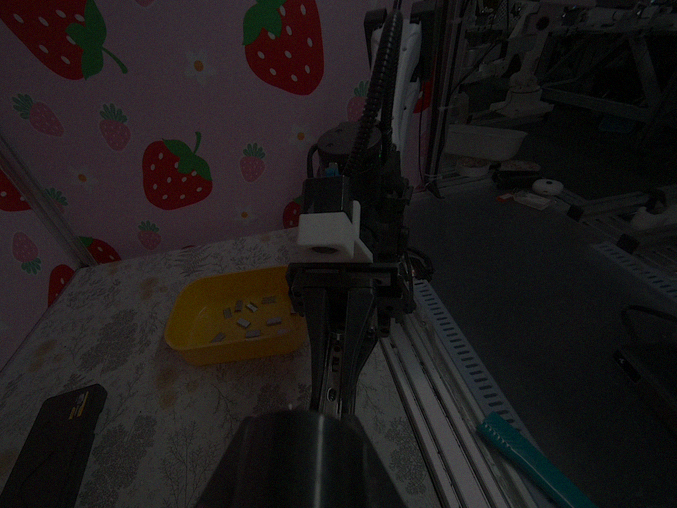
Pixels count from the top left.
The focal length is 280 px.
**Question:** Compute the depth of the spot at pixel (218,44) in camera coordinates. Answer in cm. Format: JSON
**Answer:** {"value_cm": 57.2}

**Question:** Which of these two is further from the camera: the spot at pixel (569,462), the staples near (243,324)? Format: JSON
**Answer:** {"value": "staples near (243,324)"}

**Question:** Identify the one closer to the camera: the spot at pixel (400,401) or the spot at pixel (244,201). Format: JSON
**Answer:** {"value": "spot at pixel (400,401)"}

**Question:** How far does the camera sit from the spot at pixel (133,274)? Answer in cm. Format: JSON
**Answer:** {"value_cm": 65.9}

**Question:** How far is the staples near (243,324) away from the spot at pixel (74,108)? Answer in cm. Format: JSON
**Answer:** {"value_cm": 58.0}

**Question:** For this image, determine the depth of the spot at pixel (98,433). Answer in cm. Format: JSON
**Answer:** {"value_cm": 37.6}

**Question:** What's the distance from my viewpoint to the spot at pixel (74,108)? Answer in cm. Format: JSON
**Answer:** {"value_cm": 55.9}

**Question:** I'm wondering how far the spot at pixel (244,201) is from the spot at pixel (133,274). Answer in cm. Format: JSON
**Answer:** {"value_cm": 33.3}

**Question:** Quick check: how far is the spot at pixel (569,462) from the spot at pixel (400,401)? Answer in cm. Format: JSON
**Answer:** {"value_cm": 19.0}

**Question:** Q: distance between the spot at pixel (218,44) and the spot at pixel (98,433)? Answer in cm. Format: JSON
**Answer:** {"value_cm": 69.5}

